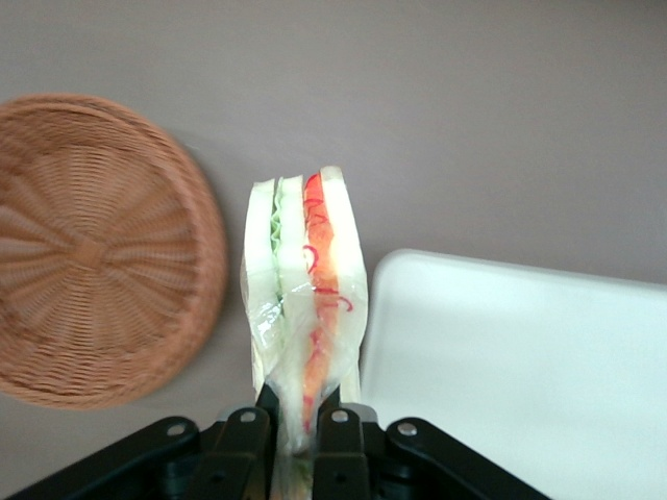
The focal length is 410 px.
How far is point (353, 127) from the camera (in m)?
0.416
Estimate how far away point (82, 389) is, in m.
0.392
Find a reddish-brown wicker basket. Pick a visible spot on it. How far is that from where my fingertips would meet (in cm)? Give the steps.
Where the fingertips would meet: at (306, 384), depth ≈ 16.3 cm
Reddish-brown wicker basket: at (115, 249), depth ≈ 40.8 cm
Ahead = object depth - fingertip depth = 40.8 - 16.3 = 24.5 cm
Right of the fingertips ≈ -21.2 cm
Down from the fingertips ≈ -5.8 cm
Straight-line distance = √(ahead² + right² + down²) = √(24.5² + (-21.2)² + (-5.8)²) = 32.9 cm
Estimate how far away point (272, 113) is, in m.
0.413
